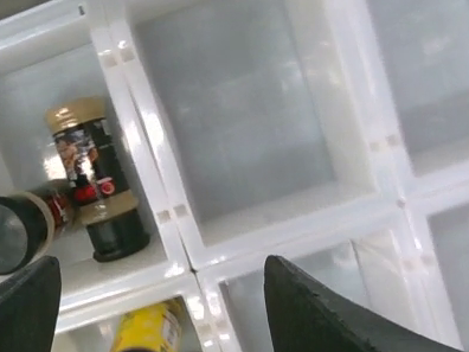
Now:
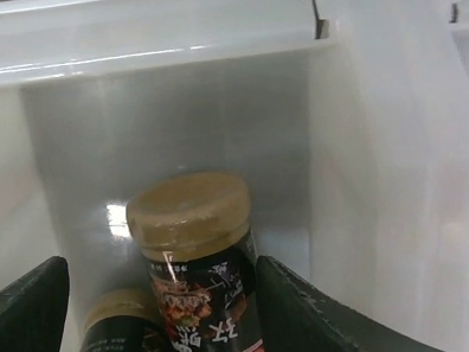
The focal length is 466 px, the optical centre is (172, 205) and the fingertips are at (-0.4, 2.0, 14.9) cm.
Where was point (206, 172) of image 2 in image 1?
[72, 102]
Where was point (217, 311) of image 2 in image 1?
[80, 156]
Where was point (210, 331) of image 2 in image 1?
[78, 168]
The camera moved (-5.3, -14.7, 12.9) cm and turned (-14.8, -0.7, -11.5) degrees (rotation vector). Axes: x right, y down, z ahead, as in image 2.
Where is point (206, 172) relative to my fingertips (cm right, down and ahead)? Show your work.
Same point in image 1: (72, 102)
Lens distortion: small
Corrected for the turn = (72, 102) rotated by (14.8, 0.7, 11.5) degrees = (106, -54)
Disparity in y = -54 - 172 = -226 px
Pixels from centre = -54 - 205 = -259 px
Depth = (focal length * move down - pixels from centre * move ahead) / disparity = (466 * (-14.7) - (-259) * 12.9) / (-226) = (-6850.2 - (-3341.1)) / (-226) = -3509.1 / (-226) = 15.5 cm
Right of the camera = (x - centre x) * depth / focal length = (206 - 172) * 15.5 / 466 = 1.1 cm
Down from the camera = (y - centre y) * depth / focal length = (172 - 205) * 15.5 / 466 = -1.1 cm
Offset = (right, down, depth) - fingertips = (1.1, -1.1, 15.5) - (-0.4, 2.0, 14.9) = (1.5, -3.1, 0.6) cm
Between the fingers? no
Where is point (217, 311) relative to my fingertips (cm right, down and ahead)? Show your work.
Same point in image 1: (80, 156)
Lens distortion: small
Corrected for the turn = (80, 156) rotated by (14.8, 0.7, 11.5) degrees = (105, 10)
Disparity in y = 10 - 311 = -301 px
Pixels from centre = 10 - 205 = -195 px
Depth = (focal length * move down - pixels from centre * move ahead) / disparity = (466 * (-14.7) - (-195) * 12.9) / (-301) = (-6850.2 - (-2515.5)) / (-301) = -4334.7 / (-301) = 14.4 cm
Right of the camera = (x - centre x) * depth / focal length = (217 - 172) * 14.4 / 466 = 1.4 cm
Down from the camera = (y - centre y) * depth / focal length = (311 - 205) * 14.4 / 466 = 3.3 cm
Offset = (right, down, depth) - fingertips = (1.4, 3.3, 14.4) - (-0.4, 2.0, 14.9) = (1.8, 1.3, -0.5) cm
Between the fingers? yes
